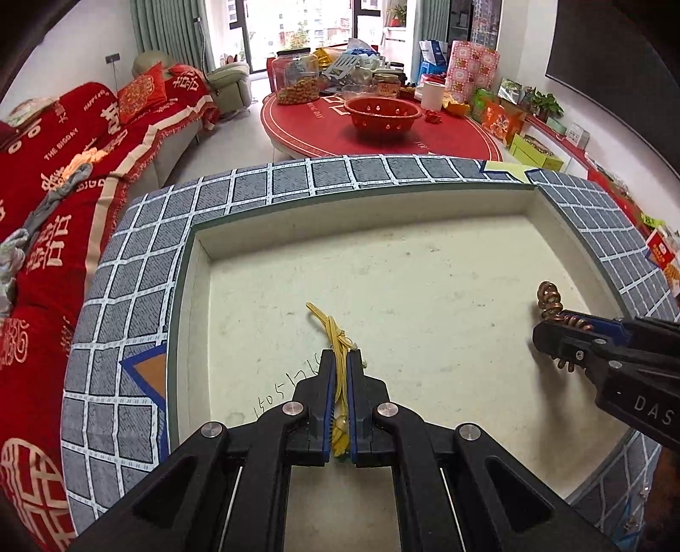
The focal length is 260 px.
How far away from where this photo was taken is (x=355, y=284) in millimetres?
161

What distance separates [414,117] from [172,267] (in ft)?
1.766

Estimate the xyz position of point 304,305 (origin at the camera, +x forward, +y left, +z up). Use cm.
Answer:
(15.3, 2.3, -0.8)

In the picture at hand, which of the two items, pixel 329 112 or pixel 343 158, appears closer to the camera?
pixel 343 158

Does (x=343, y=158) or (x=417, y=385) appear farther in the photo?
(x=343, y=158)

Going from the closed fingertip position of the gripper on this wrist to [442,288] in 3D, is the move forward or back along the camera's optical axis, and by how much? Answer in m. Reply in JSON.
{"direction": "forward", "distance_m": 0.028}

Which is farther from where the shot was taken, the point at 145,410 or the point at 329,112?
the point at 329,112

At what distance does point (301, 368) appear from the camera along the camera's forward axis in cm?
13.2

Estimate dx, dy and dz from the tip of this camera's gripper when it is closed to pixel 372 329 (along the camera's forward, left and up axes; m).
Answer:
(0.014, -0.017, 0.013)

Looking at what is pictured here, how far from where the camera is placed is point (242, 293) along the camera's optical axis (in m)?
0.159

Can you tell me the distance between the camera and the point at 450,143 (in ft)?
1.778

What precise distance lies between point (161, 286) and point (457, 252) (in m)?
0.222

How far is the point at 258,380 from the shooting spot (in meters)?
0.129

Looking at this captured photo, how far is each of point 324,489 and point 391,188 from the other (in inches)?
7.14

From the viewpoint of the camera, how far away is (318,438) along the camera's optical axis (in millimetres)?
66

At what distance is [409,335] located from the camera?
0.141m

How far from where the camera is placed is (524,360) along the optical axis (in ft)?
0.422

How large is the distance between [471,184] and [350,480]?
0.693 ft

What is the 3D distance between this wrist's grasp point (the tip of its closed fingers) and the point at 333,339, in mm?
11

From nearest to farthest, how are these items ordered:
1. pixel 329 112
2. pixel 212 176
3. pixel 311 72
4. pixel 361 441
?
pixel 361 441 < pixel 212 176 < pixel 329 112 < pixel 311 72

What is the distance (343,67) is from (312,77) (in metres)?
0.146

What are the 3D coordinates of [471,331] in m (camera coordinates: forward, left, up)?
(0.141, -0.076, -0.024)

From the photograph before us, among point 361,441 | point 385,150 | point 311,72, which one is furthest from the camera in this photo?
point 311,72

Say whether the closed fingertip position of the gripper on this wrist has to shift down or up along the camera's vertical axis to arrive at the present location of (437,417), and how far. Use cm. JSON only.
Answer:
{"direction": "down", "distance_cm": 2.9}

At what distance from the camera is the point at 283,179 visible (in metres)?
0.236

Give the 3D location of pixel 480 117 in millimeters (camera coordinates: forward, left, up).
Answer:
(1716, -1221, 1533)

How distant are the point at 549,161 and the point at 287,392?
1.979 metres
